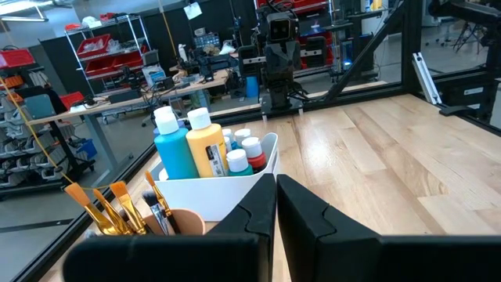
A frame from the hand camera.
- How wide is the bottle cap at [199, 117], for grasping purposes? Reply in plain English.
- The real-world width of the bottle cap at [199, 117] is close to 0.028 metres.
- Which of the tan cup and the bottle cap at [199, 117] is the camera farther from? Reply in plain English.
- Depth comparison of the tan cup and the bottle cap at [199, 117]: the farther is the bottle cap.
